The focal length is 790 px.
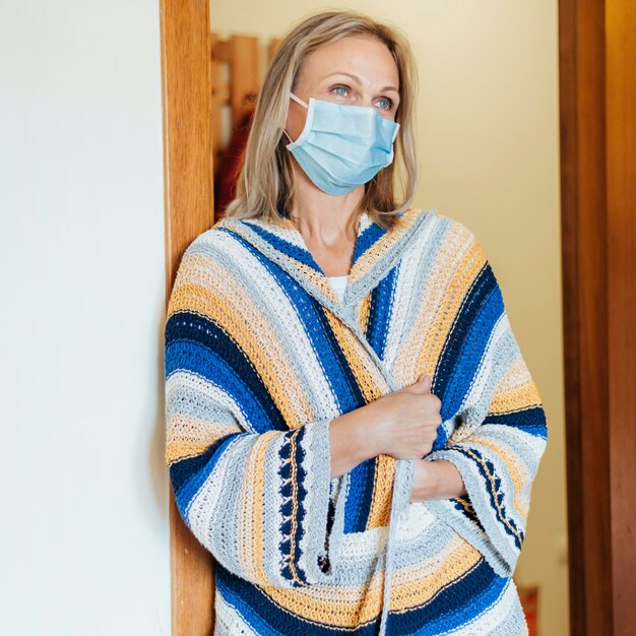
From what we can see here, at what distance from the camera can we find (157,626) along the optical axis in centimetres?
116

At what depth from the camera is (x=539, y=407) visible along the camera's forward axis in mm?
1235

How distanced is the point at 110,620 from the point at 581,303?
4.16 ft

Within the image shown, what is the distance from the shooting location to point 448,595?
1118mm

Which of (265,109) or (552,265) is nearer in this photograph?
(265,109)

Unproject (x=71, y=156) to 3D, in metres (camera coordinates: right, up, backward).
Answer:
(-0.34, 0.22, -1.09)

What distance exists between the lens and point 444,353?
1.18 meters

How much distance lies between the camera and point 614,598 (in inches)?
71.6

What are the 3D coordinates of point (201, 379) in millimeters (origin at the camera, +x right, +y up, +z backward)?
(-158, -84, -1073)

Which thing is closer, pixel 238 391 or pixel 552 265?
pixel 238 391

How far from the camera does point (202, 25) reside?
1.21 m

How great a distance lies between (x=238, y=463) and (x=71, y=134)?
506mm

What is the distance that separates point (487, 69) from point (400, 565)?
5.67 ft

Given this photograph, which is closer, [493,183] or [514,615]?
[514,615]

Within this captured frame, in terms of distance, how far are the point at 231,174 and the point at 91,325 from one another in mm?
1038

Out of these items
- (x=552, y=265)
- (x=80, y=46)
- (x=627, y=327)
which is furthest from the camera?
(x=552, y=265)

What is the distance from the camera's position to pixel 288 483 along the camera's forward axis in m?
0.99

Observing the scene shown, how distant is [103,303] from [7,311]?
0.42 feet

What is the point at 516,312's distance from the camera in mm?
2355

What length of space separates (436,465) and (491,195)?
1.46 m

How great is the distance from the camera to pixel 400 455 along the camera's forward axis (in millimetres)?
1067

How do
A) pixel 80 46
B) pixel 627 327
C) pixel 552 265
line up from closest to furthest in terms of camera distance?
pixel 80 46, pixel 627 327, pixel 552 265

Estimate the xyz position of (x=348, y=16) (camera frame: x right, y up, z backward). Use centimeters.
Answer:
(5, 48, -126)
